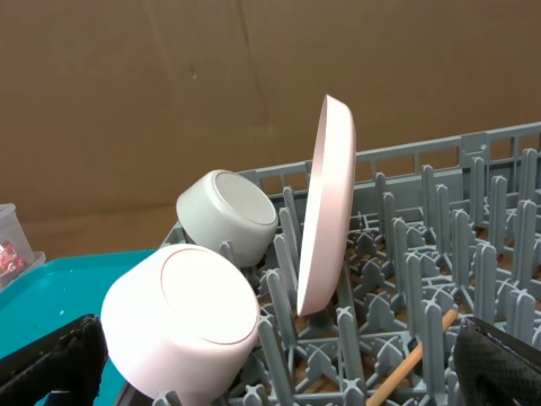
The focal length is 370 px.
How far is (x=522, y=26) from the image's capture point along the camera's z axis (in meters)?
0.469

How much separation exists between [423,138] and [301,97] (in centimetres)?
20.1

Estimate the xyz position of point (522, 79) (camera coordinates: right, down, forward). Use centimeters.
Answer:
(35.2, -17.2, 49.7)

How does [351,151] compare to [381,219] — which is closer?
[351,151]

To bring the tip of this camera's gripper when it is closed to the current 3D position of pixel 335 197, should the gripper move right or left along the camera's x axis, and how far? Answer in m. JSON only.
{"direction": "right", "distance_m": 0.039}

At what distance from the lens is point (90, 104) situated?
665 mm

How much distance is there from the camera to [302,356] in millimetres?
313

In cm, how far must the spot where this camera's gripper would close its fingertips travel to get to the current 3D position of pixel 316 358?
21.5

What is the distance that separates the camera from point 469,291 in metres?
0.327

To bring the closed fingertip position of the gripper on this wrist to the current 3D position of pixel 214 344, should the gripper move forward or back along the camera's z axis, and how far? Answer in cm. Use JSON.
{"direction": "forward", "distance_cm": 14.4}

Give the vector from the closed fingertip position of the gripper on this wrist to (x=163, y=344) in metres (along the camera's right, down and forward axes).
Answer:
(-0.068, 0.053, 0.133)

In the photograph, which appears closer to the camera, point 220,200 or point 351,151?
point 351,151

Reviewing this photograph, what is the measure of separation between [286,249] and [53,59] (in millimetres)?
577

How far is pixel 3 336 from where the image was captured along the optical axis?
0.447m

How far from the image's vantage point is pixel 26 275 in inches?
21.69

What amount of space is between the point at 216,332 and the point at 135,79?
51.6 cm

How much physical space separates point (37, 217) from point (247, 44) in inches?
24.85

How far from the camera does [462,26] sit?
1.592 ft

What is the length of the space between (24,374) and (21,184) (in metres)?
0.887

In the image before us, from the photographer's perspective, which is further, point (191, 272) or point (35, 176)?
point (35, 176)

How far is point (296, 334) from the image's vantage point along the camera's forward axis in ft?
1.051

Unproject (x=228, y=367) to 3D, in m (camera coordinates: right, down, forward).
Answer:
(-0.028, 0.111, 0.247)

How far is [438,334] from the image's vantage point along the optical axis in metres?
0.231

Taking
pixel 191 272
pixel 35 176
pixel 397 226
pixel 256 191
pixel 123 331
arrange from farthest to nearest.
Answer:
pixel 35 176 > pixel 256 191 > pixel 397 226 > pixel 191 272 > pixel 123 331

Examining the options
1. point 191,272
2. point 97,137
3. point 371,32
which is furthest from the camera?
point 97,137

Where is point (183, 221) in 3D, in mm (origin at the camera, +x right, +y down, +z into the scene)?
(-91, 19, 386)
